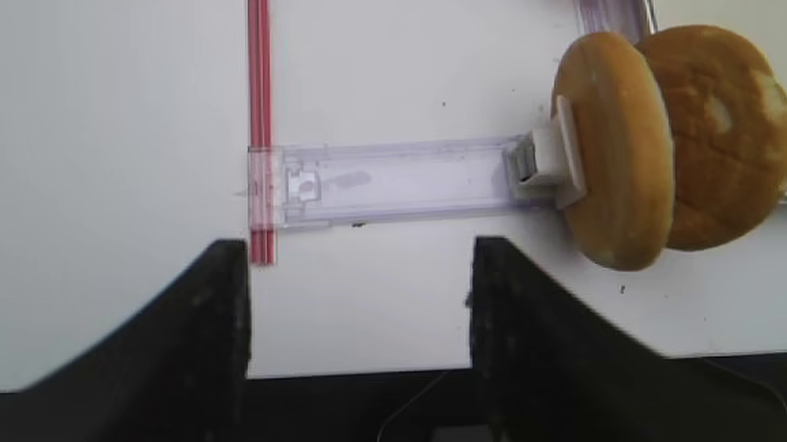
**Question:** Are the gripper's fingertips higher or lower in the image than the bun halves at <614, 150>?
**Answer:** lower

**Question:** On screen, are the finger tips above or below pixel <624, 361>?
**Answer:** above

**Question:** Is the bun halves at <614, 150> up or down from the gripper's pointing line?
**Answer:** down

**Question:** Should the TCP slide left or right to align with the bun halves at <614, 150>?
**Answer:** right

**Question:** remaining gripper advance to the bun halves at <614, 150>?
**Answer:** about 11.0 cm

